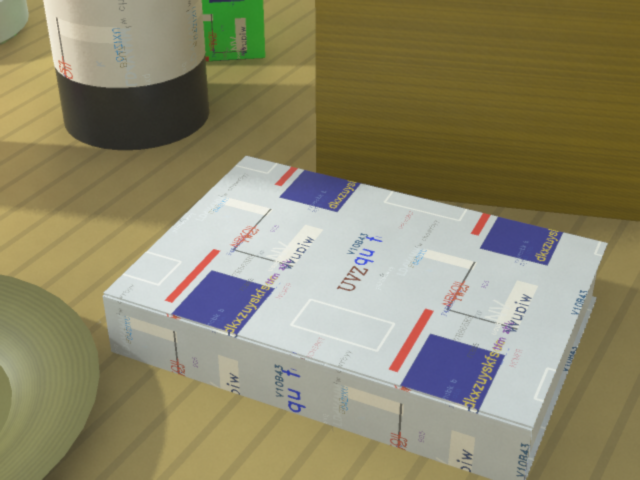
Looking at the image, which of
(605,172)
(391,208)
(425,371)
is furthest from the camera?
(605,172)

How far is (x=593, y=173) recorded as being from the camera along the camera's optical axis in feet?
1.676

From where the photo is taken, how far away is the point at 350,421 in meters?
0.397

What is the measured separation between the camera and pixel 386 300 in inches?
16.43

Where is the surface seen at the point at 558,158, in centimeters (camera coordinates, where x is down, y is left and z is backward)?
(-4.1, -12.0, -51.0)

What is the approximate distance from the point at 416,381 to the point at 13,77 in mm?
401

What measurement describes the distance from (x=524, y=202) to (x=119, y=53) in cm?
23.1

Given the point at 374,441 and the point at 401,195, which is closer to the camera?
the point at 374,441

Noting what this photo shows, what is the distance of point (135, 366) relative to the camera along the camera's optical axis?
0.432 m

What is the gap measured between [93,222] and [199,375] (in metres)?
0.137

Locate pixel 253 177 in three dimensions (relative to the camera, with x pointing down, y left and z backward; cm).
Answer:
(-3.1, 3.3, -49.7)

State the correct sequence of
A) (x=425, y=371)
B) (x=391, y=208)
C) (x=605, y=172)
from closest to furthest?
(x=425, y=371)
(x=391, y=208)
(x=605, y=172)

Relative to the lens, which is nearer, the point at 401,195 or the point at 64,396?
the point at 64,396

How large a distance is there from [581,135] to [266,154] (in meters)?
0.178

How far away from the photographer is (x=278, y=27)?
72.6 cm

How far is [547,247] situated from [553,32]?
0.104m

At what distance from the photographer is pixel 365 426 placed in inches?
15.53

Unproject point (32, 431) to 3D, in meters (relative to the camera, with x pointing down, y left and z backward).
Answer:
(0.073, 0.110, -0.386)

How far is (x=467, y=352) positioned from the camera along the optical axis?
15.38 inches

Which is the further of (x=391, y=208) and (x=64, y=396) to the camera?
(x=391, y=208)

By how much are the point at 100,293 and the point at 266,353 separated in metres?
0.113

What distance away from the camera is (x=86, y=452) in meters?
0.391

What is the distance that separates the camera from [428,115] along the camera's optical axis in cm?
51.0
